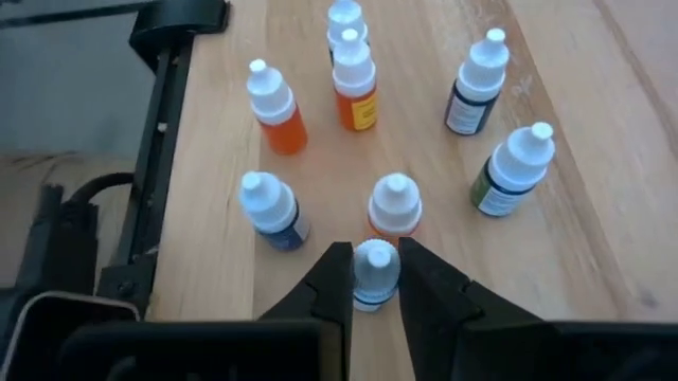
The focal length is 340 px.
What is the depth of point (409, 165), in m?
0.155
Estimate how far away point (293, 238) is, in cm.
13.5
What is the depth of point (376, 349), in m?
0.125
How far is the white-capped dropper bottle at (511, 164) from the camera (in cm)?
10.9
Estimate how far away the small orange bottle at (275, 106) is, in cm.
13.8
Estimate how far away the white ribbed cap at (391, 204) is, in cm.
10.9
